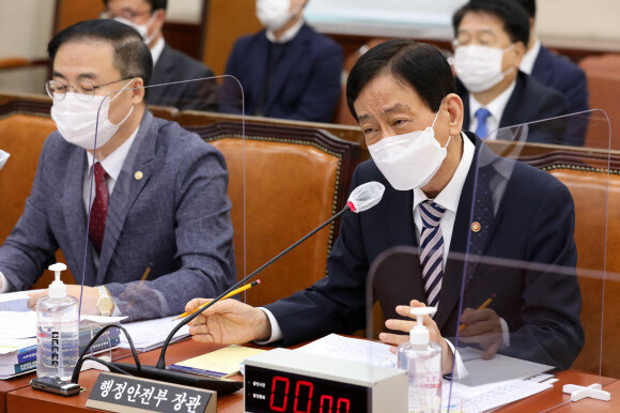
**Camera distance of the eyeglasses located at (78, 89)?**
7.8 feet.

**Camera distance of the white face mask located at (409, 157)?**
6.8 feet.

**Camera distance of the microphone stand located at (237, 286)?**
6.4 feet.

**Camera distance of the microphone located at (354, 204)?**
6.3 feet.

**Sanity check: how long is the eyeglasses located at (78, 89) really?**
It measures roughly 0.5 feet.

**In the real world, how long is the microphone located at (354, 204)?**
1.5 feet, roughly.

